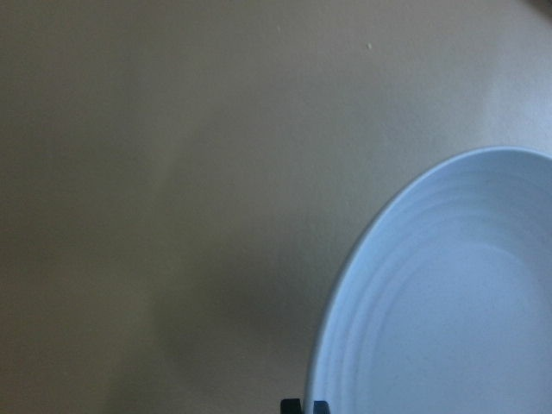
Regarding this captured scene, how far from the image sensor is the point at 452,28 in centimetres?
29.9

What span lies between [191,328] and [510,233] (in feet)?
0.587

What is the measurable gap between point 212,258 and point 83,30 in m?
0.135

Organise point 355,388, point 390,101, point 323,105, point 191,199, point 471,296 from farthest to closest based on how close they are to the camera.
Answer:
point 390,101 > point 323,105 > point 191,199 > point 471,296 > point 355,388

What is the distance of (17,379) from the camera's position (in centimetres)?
19.3

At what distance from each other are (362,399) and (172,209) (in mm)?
134

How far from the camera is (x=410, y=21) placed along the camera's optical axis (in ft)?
0.927

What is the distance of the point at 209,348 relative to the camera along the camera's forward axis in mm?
231

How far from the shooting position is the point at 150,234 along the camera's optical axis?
0.216m

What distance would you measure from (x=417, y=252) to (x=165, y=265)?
13.2 centimetres

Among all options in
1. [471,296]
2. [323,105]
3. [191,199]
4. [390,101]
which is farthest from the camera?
[390,101]

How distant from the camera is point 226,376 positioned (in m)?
0.236

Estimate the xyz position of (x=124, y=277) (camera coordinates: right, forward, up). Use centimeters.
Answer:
(-8.0, 21.2, -3.6)

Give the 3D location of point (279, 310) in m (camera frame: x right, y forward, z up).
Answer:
(0.002, 0.248, -0.063)

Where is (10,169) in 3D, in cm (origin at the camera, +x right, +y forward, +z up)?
(-12.5, 18.8, 1.9)

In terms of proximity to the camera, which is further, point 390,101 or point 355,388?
point 390,101

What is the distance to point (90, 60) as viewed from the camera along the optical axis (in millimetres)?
201

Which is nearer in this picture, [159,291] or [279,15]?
[159,291]

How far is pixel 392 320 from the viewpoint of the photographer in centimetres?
18.5

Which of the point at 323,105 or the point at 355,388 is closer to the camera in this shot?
the point at 355,388

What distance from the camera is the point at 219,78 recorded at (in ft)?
0.746

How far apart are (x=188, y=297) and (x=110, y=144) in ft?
0.302

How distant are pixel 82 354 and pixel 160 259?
6.1 cm
